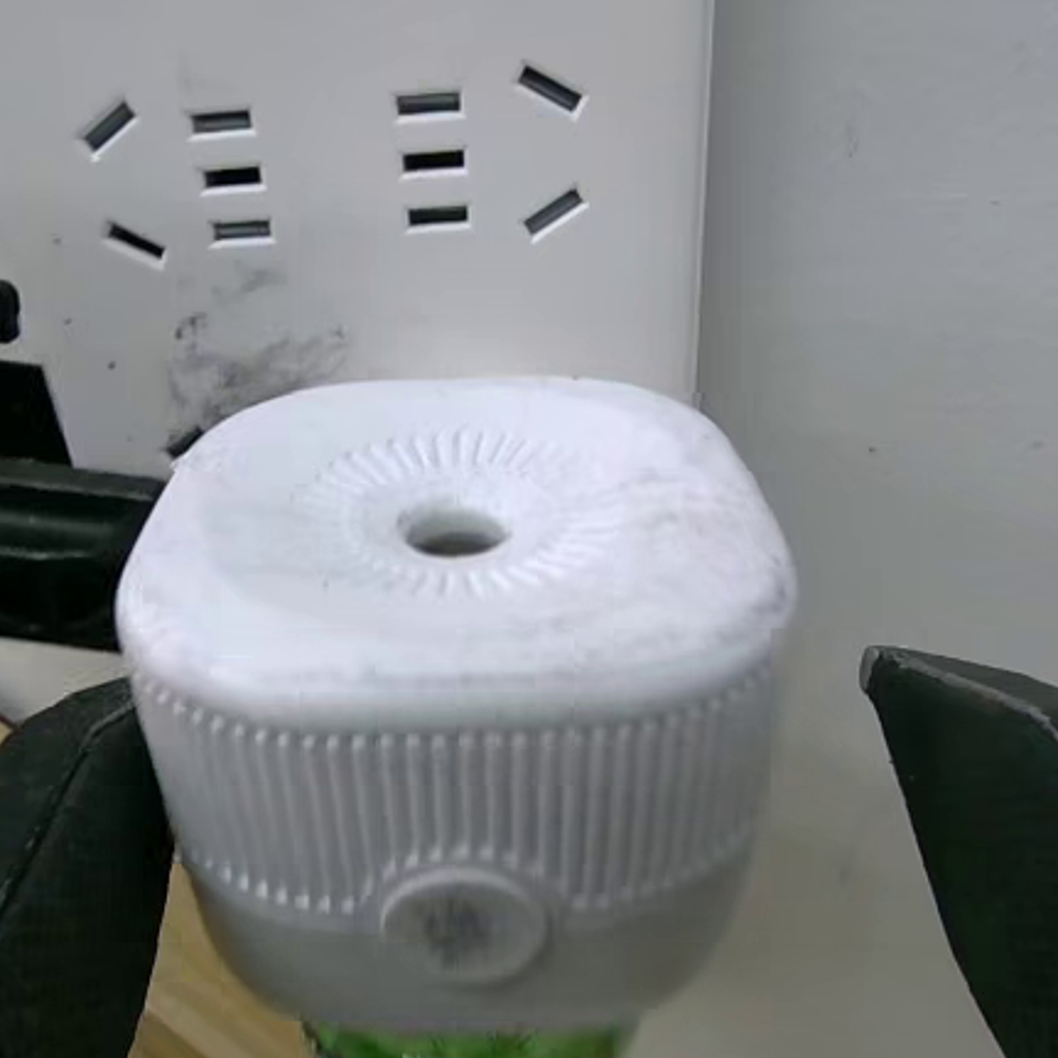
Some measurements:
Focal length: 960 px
Edge to edge, the white mosquito repellent heater spans 4.9 centimetres.
Measured from the camera, the white mosquito repellent heater is 7.1 centimetres away.
